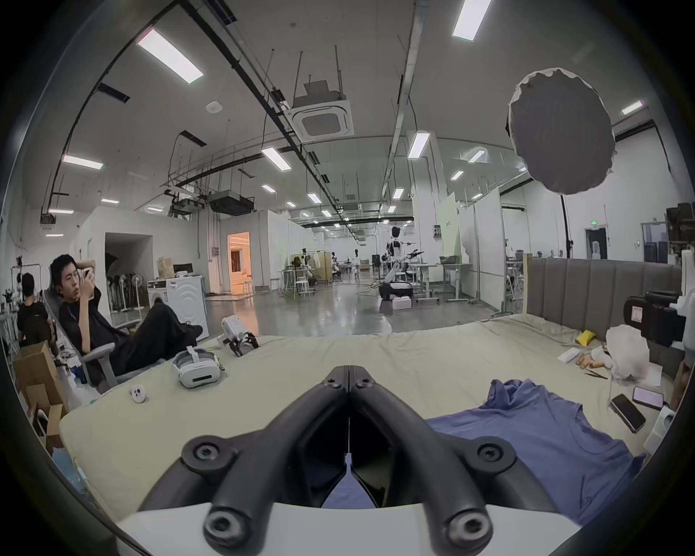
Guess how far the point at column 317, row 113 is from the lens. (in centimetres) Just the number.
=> 254.2
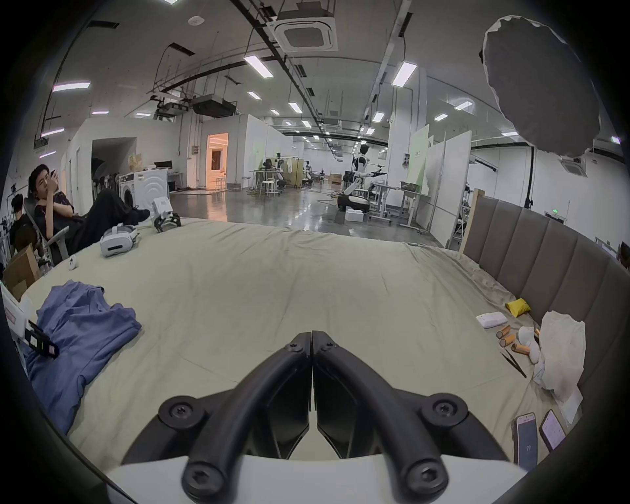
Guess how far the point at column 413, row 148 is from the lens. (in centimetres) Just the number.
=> 344.1
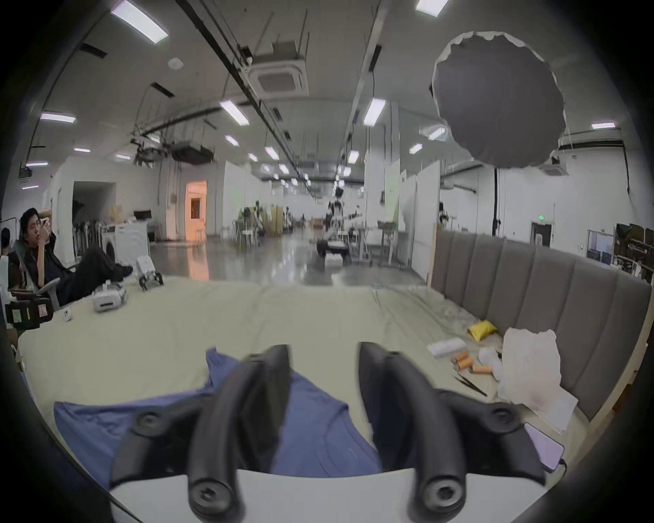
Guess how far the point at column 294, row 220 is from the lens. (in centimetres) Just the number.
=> 696.2
